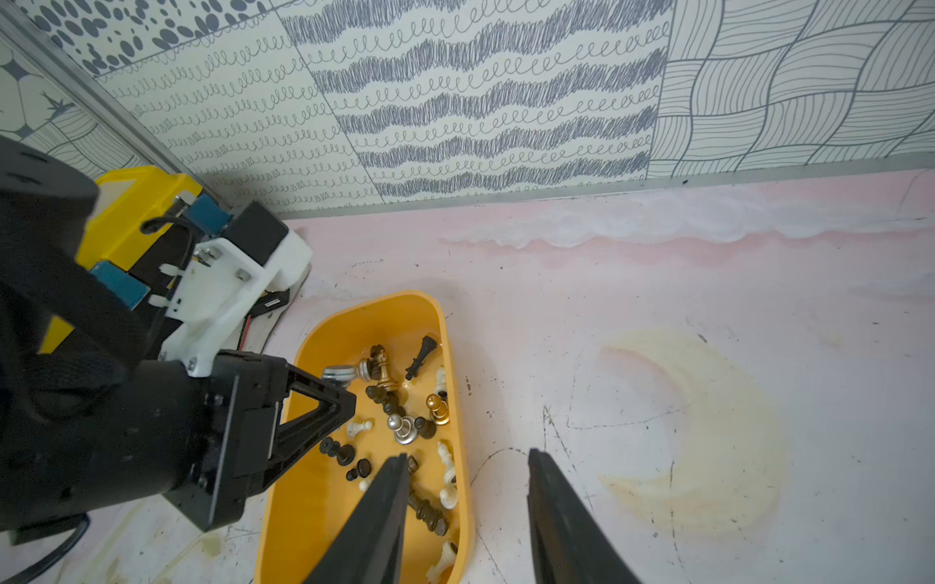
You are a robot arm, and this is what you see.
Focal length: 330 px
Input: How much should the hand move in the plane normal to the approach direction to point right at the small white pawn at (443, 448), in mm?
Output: 19 millimeters to the left, then 172 millimeters down
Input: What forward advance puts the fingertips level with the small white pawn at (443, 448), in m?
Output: approx. 0.144 meters
